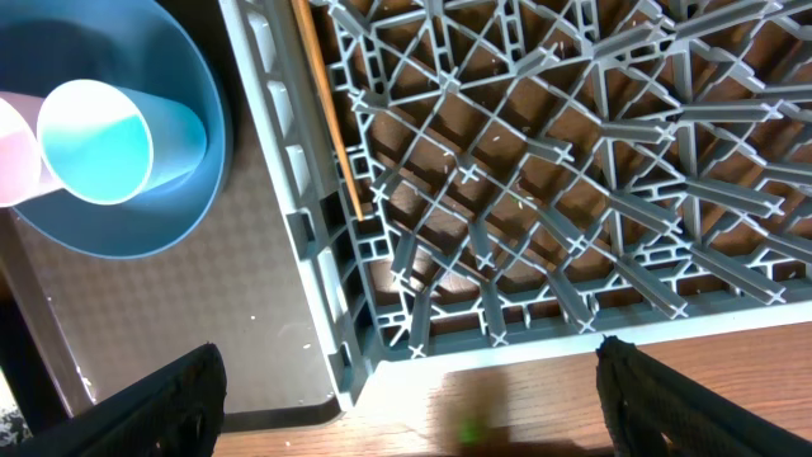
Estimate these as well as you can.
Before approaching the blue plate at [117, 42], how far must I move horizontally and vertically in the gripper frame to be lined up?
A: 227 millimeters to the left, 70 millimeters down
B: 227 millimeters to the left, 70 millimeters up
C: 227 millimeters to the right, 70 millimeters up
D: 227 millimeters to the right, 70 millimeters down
B
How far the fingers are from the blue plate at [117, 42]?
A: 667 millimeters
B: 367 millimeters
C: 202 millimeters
B
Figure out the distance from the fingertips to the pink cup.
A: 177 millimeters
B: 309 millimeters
B
